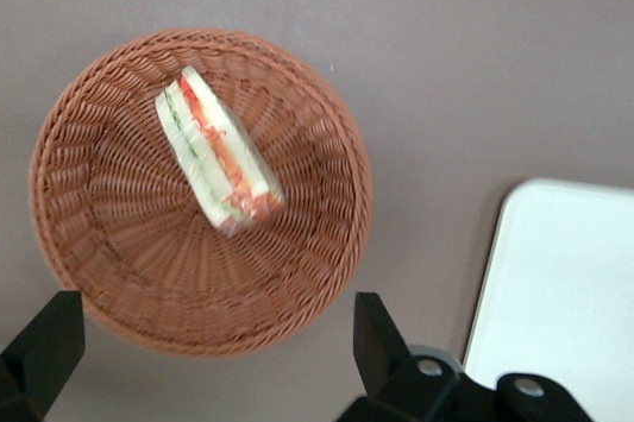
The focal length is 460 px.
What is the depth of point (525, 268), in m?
0.464
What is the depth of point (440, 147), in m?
0.444
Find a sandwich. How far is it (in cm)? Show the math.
Position in the image: (218, 163)
Edge pixels: (182, 171), (242, 130)
Apparent size = sqrt((242 - 182)**2 + (171 - 130)**2) = 73 px
Physical size ~ 5.4 cm
Depth = focal length * physical size / apparent size = 460 * 5.4 / 73 = 34.0 cm
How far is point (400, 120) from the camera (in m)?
0.438
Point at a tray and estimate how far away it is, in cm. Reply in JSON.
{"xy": [569, 300], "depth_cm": 47.1}
